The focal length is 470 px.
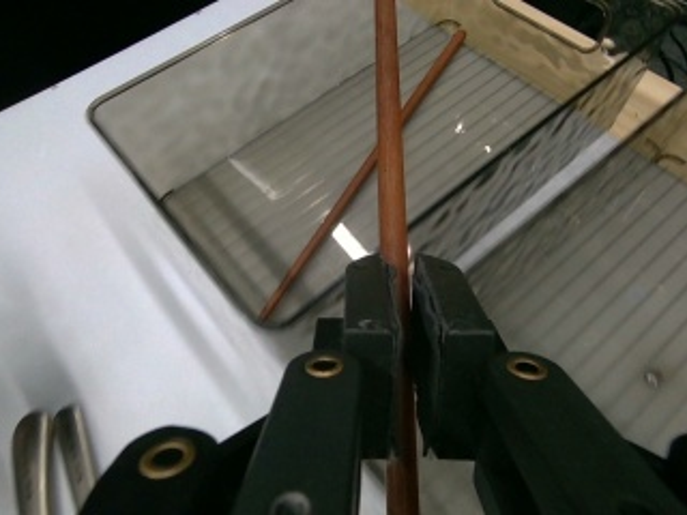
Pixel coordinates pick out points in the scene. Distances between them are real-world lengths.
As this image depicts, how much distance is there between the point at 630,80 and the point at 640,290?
0.363 feet

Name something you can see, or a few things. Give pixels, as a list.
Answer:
- brown chopstick [389, 129]

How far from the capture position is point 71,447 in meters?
0.22

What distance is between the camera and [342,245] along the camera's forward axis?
0.26 metres

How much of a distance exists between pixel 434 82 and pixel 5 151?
296 millimetres

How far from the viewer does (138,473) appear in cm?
5.3

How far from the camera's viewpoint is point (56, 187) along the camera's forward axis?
30.0cm

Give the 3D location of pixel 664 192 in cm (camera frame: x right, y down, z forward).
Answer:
(18.4, -3.8, 26.2)

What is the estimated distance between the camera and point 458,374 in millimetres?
72

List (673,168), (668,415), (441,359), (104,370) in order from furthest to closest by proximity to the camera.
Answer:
1. (673,168)
2. (104,370)
3. (668,415)
4. (441,359)

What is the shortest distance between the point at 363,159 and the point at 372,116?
3.7 centimetres

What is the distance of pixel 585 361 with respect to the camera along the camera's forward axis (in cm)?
22.0

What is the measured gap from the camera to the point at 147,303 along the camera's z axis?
10.01 inches

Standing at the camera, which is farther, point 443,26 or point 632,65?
point 443,26

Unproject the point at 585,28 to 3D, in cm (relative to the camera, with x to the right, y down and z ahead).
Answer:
(14.6, -13.8, 27.7)

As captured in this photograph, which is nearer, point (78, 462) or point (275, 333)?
point (275, 333)

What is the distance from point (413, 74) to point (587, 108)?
13.2cm

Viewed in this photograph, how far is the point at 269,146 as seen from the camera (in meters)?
0.30
